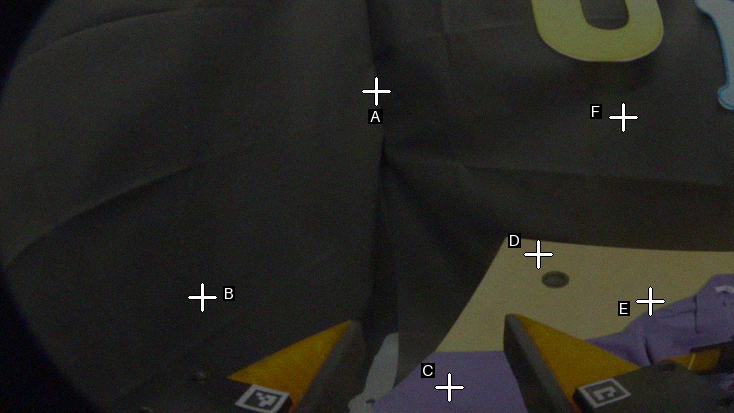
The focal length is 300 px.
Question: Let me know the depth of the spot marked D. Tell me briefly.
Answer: 98.0 centimetres.

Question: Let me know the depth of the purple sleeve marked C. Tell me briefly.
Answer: Roughly 55.1 centimetres from the viewpoint.

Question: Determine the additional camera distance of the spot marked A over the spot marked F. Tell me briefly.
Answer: Approximately 70.7 centimetres.

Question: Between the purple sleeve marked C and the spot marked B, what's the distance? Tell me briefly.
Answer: It comes to 95.5 centimetres.

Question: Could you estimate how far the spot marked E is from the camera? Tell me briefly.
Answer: Close to 53.7 centimetres.

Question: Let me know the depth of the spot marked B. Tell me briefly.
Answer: Its depth is about 101.0 centimetres.

